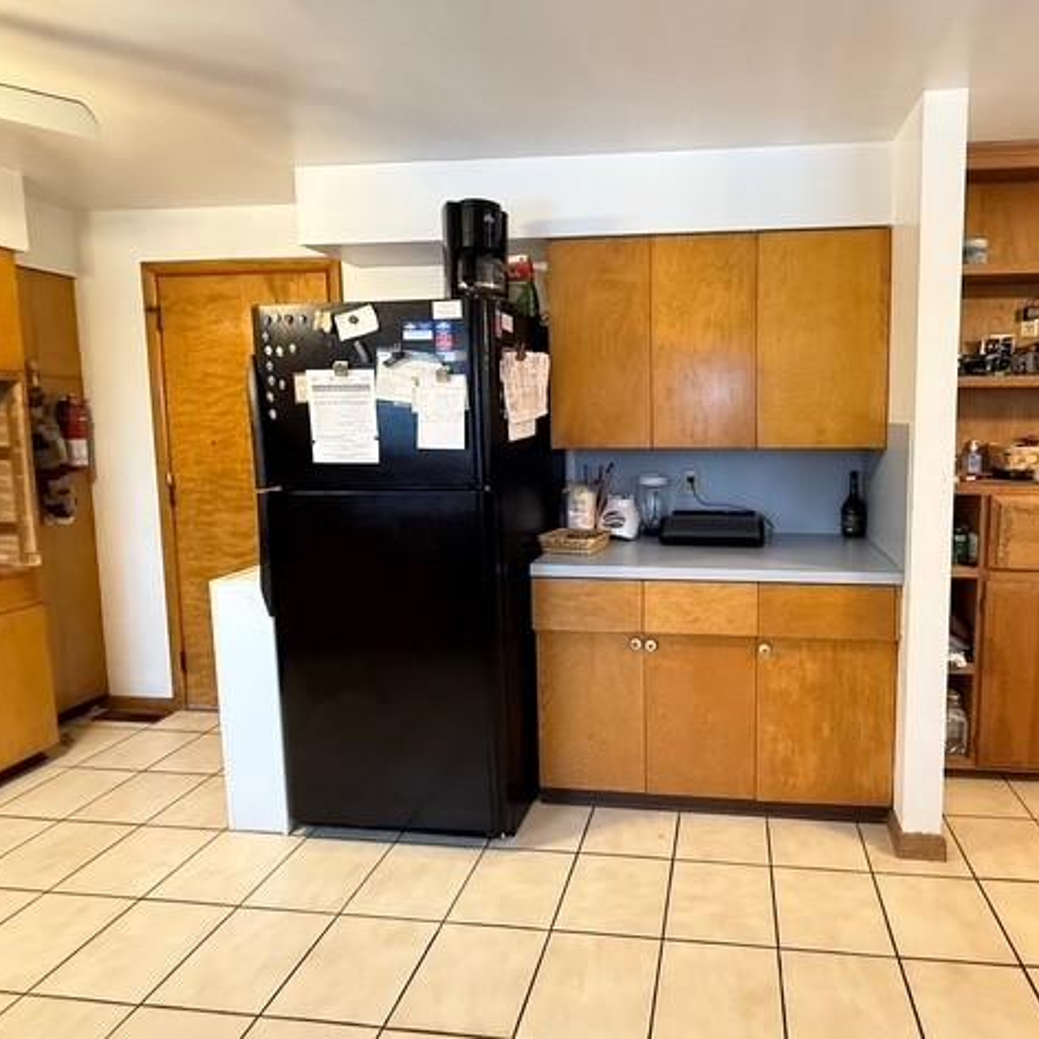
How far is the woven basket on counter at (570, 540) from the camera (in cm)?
281.4
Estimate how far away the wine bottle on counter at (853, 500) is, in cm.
310.5
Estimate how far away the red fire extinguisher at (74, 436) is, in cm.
356.6
